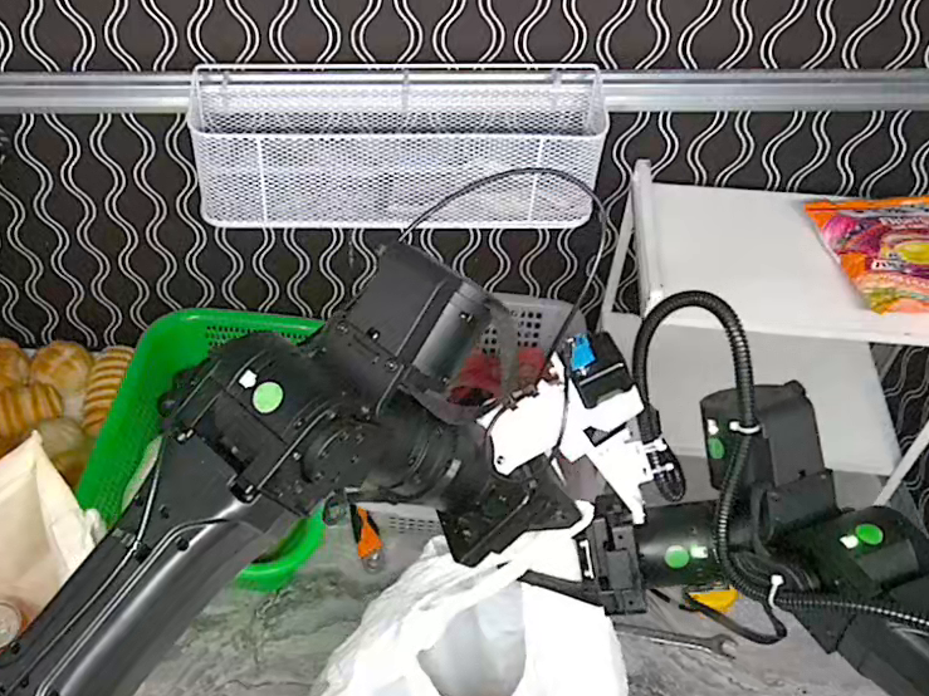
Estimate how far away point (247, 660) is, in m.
0.972
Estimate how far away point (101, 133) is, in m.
1.019
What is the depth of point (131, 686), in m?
0.465
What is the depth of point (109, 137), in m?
1.012
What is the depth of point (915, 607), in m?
0.511
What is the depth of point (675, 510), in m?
0.638
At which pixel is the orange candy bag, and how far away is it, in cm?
(905, 255), 81.2 cm
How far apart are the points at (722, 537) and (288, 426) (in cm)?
31.6
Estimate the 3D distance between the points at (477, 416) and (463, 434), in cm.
4.9
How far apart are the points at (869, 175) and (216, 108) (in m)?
0.717
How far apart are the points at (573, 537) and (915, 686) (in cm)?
21.6
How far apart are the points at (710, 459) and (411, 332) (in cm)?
25.3
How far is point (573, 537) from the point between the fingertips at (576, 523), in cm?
2.1
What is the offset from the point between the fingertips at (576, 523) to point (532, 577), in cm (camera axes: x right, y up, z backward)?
-2.0, -4.2, -5.4
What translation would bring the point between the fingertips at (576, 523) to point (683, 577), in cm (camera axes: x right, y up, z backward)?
7.4, -3.7, -1.0
